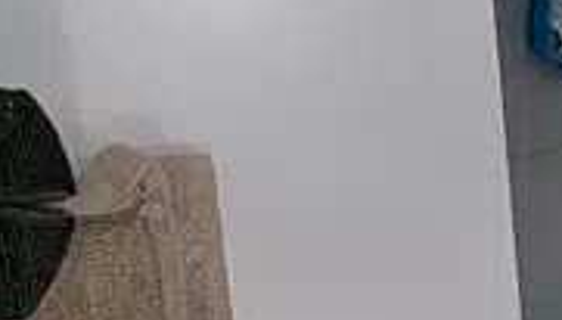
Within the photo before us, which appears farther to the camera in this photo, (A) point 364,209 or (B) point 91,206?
(A) point 364,209

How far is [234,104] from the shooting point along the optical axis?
26.8 cm

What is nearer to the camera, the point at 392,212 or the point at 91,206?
the point at 91,206

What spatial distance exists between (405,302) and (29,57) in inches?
7.83

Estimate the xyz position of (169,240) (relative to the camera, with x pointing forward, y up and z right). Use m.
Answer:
(0.242, -0.029, -0.040)

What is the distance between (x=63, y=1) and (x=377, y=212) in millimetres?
161

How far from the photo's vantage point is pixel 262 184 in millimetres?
275

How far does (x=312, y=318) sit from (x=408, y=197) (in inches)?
3.03

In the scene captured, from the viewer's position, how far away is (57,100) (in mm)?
229

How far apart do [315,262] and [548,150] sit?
1.685 meters

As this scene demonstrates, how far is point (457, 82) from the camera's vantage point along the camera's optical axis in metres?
0.341

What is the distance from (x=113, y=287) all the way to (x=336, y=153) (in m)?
0.115

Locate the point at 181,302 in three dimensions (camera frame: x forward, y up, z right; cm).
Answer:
(24.4, -5.3, -3.6)

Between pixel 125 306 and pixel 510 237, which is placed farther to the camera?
pixel 510 237

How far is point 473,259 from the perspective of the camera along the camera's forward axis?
0.346m

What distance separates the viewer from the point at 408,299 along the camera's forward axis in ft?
1.050

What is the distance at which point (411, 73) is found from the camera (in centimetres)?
32.2

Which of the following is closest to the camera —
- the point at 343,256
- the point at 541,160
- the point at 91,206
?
the point at 91,206

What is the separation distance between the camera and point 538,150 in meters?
1.788

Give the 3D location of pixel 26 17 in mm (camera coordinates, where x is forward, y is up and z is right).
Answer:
(224, 46, -83)

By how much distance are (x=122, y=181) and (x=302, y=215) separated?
0.284 ft

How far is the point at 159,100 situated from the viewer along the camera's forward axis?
9.83 inches

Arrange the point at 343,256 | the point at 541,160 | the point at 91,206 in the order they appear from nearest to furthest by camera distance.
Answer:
the point at 91,206 < the point at 343,256 < the point at 541,160
